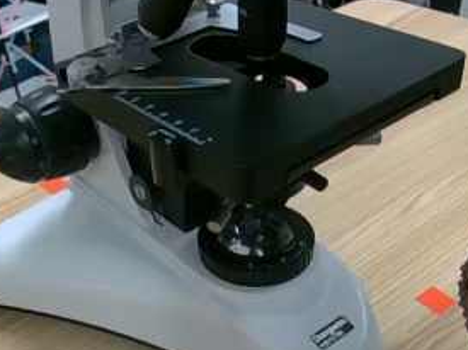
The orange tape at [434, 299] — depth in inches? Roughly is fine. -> 17 inches.
